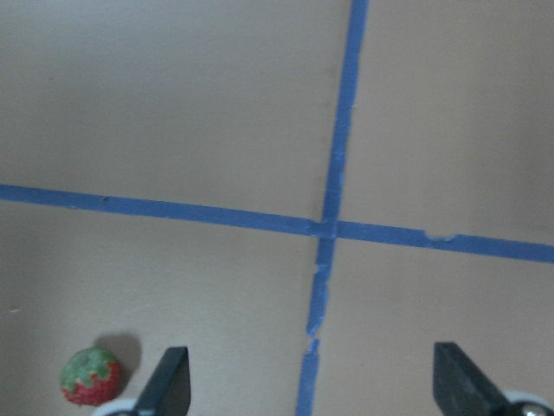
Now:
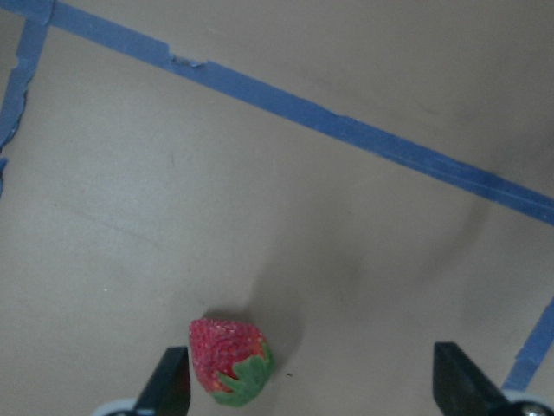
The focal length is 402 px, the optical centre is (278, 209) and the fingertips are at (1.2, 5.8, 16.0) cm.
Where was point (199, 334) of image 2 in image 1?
out of view
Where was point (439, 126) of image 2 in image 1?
out of view
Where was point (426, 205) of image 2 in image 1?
out of view
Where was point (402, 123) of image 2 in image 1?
out of view
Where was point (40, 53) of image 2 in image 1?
[332, 258]
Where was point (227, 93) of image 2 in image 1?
[476, 253]
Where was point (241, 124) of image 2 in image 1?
[491, 272]
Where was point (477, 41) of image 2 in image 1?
out of view
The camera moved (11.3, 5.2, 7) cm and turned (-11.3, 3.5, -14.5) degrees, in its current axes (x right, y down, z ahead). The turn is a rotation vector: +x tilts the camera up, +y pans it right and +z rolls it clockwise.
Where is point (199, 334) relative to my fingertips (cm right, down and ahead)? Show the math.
Same point in image 1: out of view, so can't triangulate
Depth ≈ 16.3 cm
Right of the camera = (x − centre x) × depth ÷ focal length = (199 − 278) × 16.3 ÷ 402 = -3.2 cm
Down from the camera = (y − centre y) × depth ÷ focal length = (334 − 209) × 16.3 ÷ 402 = 5.1 cm
From the fingertips = (right, down, depth) − fingertips = (-3.2, 5.1, 16.3) − (1.2, 5.8, 16.0) = (-4.4, -0.7, 0.3) cm
Between the fingers? maybe
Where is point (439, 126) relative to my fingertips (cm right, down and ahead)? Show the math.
Same point in image 1: out of view, so can't triangulate
Depth ≈ 16.0 cm
Right of the camera = (x − centre x) × depth ÷ focal length = (439 − 278) × 16.0 ÷ 402 = 6.4 cm
Down from the camera = (y − centre y) × depth ÷ focal length = (126 − 209) × 16.0 ÷ 402 = -3.3 cm
From the fingertips = (right, down, depth) − fingertips = (6.4, -3.3, 16.0) − (1.2, 5.8, 16.0) = (5.2, -9.1, 0.0) cm
Between the fingers? no
